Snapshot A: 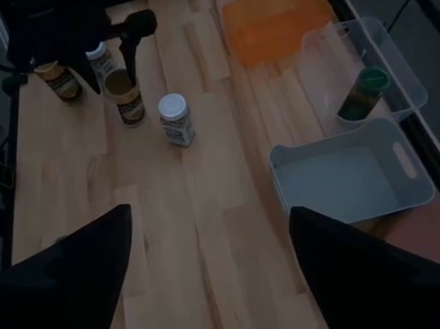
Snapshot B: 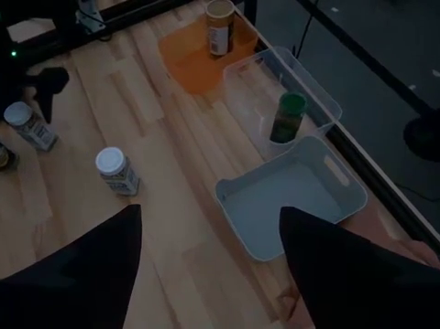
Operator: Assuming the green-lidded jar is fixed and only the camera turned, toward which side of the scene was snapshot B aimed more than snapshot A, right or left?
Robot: right
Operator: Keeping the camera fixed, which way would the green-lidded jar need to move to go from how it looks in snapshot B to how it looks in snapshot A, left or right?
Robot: right
